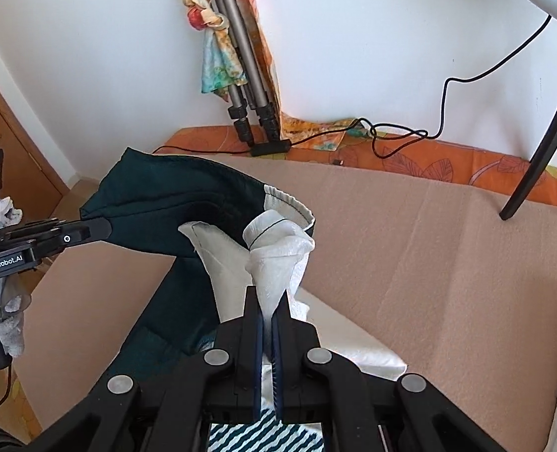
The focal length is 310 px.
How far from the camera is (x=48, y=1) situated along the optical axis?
1.573 feet

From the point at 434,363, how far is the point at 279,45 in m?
0.445

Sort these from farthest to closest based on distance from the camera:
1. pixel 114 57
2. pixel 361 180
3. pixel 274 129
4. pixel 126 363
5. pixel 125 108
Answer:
pixel 125 108, pixel 114 57, pixel 274 129, pixel 361 180, pixel 126 363

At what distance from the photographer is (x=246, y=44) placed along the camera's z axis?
14.53 inches

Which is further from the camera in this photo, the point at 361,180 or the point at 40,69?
the point at 40,69

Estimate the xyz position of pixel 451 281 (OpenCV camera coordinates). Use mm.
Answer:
(166, 54, 258)

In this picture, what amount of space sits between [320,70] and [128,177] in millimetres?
324

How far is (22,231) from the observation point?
0.654 feet

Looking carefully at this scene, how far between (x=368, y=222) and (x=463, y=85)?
8.90 inches

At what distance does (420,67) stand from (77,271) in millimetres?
602

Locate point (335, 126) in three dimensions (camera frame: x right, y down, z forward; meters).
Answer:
(0.089, -0.151, 0.445)

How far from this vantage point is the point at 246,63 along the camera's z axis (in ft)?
1.279

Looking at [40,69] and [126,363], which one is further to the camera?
[40,69]

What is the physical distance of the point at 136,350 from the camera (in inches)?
11.52

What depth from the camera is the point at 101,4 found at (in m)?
0.445

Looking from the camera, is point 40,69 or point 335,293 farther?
point 40,69

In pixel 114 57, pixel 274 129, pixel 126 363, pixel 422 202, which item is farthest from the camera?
pixel 114 57

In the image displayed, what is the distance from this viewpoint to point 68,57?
0.651 metres

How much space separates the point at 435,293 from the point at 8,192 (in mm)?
1838

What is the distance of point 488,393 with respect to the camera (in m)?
0.180

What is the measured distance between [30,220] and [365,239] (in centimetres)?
176.7

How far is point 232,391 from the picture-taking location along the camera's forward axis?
0.070 meters

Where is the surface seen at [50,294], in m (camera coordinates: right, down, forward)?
(-0.390, 0.123, 0.411)
